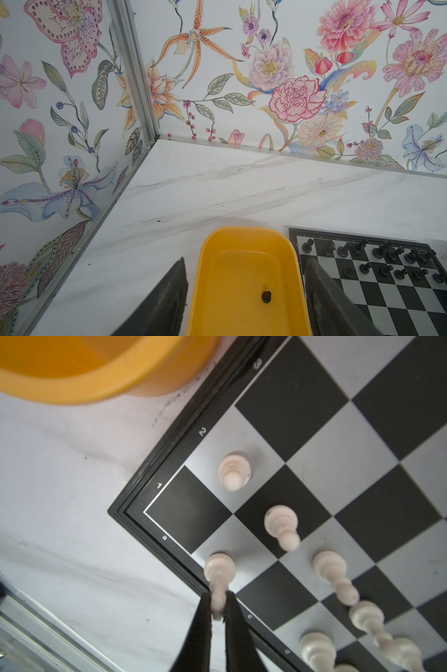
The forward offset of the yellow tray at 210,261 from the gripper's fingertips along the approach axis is 17.4 centimeters.
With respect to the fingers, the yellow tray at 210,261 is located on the left.
